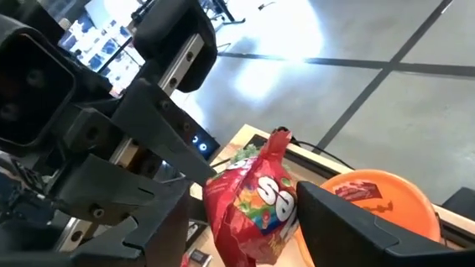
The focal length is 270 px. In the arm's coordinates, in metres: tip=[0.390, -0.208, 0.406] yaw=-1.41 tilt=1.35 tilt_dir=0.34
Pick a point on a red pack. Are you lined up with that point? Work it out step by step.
Red pack: pixel (248, 193)
Where the gripper would land if lowered straight down: (250, 195)
Offset right in the picture ≈ 0.002 m
Offset up in the picture ≈ -0.004 m
Picture right, in the arm's axes = (cos(yaw), sin(yaw)) = (cos(-1.41), sin(-1.41)) = (0.160, -0.987)
Picture up, in the arm's axes = (-sin(yaw), cos(yaw)) = (0.987, 0.160)
Move = offset right × picture right + offset up × picture up = 0.002 × (0.160, -0.987) + (-0.004) × (0.987, 0.160) = (-0.004, -0.003) m
Target = tip + move = (0.390, -0.208) + (-0.004, -0.003) = (0.386, -0.211) m
Distance to move = √((-0.004)² + (-0.003)²) = 0.005 m
Lined up (within 0.02 m)? 0.005 < 0.02, so yes
